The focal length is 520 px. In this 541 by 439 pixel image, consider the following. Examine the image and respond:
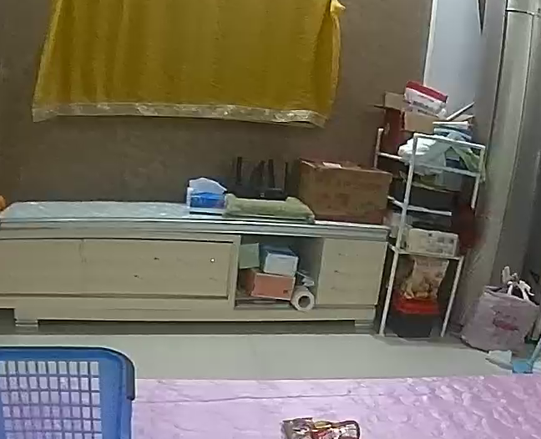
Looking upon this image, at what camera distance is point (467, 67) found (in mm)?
2184

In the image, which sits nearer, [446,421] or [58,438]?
[58,438]

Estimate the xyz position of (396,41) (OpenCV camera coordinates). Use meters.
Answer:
(0.539, -0.807, 2.122)

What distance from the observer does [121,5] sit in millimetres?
1790

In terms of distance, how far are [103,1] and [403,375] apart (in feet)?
5.80

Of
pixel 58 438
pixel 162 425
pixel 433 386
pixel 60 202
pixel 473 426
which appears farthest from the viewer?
pixel 60 202

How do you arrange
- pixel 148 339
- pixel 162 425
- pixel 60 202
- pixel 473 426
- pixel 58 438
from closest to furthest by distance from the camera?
pixel 58 438
pixel 162 425
pixel 473 426
pixel 148 339
pixel 60 202

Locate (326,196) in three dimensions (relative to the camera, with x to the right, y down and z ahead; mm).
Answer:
(208, -89, 1929)

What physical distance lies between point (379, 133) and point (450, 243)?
58.2cm

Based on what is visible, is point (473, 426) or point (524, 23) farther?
point (524, 23)

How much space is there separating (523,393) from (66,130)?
182.7 centimetres

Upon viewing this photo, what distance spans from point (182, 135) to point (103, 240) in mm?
571

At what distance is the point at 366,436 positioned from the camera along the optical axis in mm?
580

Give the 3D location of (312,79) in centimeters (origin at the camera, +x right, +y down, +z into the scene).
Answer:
(16.7, -57.4, 202.4)

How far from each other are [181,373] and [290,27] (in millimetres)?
1374

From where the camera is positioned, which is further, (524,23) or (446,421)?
(524,23)

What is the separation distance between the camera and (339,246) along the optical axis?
6.264 feet

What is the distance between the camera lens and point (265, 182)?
2085 millimetres

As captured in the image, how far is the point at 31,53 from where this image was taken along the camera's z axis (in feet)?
5.96

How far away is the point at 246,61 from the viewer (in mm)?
1951

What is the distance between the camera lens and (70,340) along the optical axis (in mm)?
1623

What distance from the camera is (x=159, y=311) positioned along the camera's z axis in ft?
5.86

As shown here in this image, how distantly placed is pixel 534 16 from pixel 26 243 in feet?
7.06
